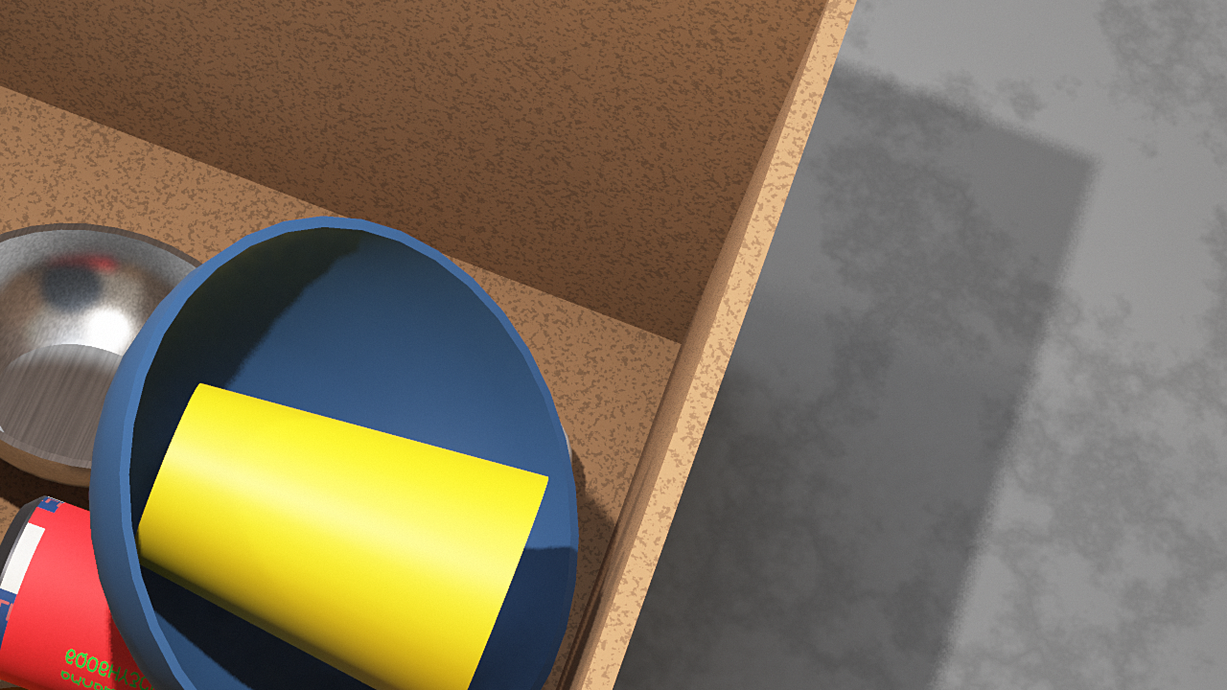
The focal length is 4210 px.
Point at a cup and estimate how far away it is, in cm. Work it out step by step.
Position in the image: (339, 537)
Edges: (160, 470), (504, 598)
Apparent size = sqrt((504 - 160)^2 + (598 - 470)^2) = 367 px
True size ≈ 9.5 cm
Distance from the camera = focal length * true size / apparent size = 4210 * 9.5 / 367 = 109.0 cm
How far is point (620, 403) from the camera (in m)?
1.339
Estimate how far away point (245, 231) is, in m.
1.343
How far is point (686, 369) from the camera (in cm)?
118.5
